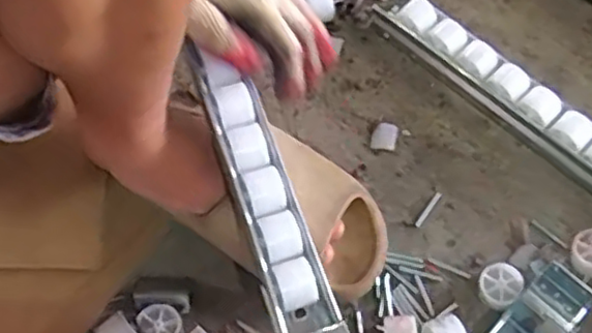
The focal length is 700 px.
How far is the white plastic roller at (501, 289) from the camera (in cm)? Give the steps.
Endpoints: (500, 262), (500, 310)
True span ~ 4.1 cm
Apparent span = 310 - 262 = 48 px
Distance = focal length * true span / apparent span = 700 * 4.1 / 48 = 59.8 cm
